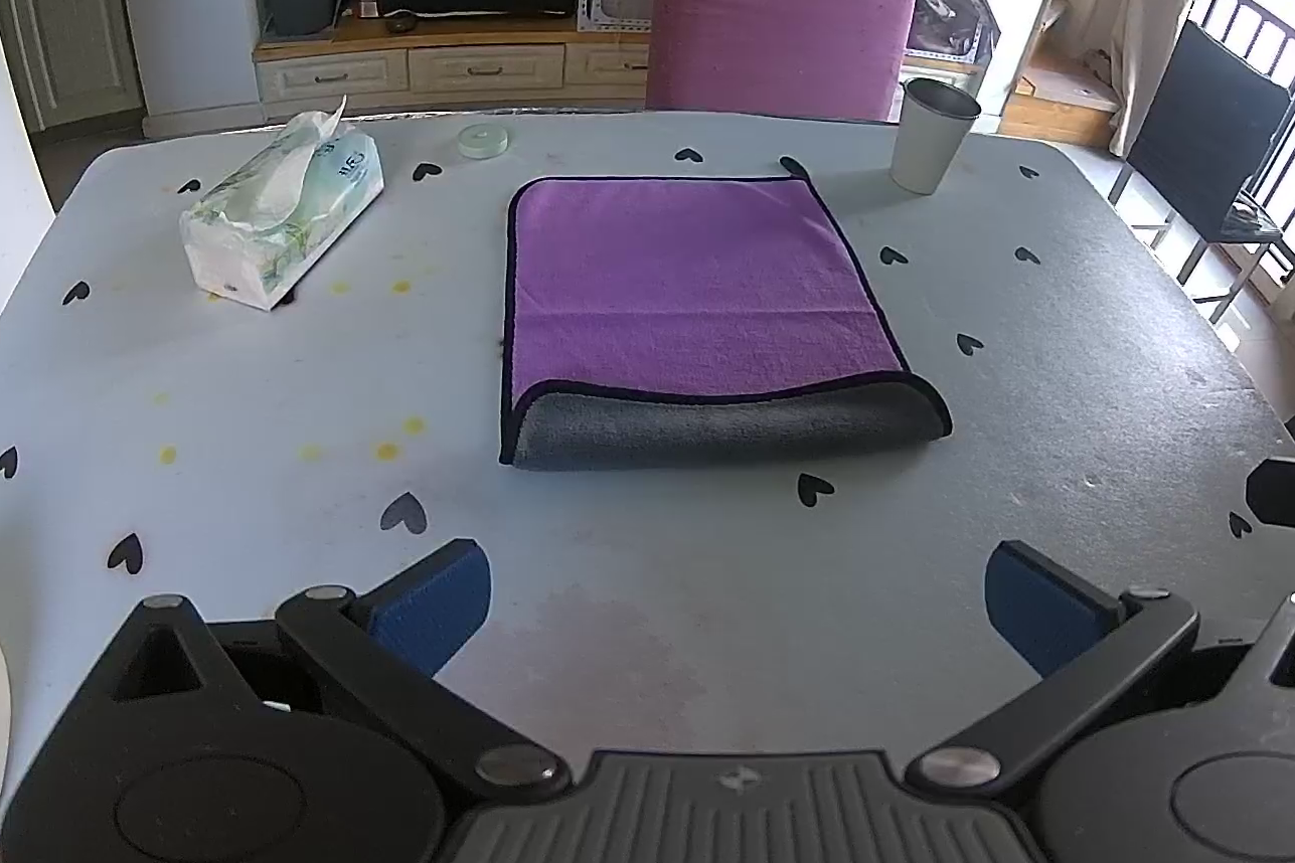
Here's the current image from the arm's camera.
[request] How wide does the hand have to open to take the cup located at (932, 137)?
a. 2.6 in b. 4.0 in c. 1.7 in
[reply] a
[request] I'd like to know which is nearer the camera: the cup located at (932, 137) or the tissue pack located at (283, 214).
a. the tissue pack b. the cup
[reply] a
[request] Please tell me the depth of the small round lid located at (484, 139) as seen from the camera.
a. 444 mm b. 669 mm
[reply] b
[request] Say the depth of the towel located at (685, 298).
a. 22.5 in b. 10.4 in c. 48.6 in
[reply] a
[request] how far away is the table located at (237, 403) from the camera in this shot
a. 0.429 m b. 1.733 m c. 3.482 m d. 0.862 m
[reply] a
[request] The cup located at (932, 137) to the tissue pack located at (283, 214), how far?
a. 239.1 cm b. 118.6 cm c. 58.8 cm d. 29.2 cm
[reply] c
